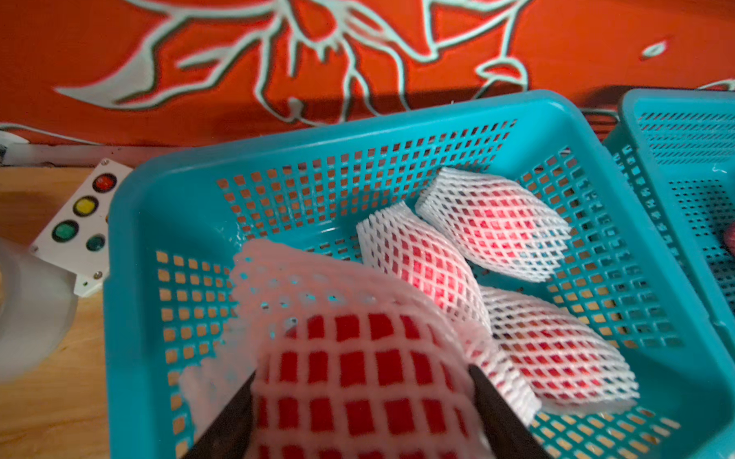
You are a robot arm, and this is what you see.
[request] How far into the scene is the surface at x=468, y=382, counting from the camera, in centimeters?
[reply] ~7.2 cm.
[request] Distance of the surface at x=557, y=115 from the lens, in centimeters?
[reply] ~24.3 cm.
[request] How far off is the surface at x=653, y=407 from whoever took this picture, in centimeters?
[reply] ~19.6 cm.
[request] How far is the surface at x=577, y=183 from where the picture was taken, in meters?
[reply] ~0.245 m.
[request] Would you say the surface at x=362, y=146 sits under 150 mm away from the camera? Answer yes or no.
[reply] No.
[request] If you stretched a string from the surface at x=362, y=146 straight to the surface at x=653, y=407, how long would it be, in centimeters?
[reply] ~27.4 cm.
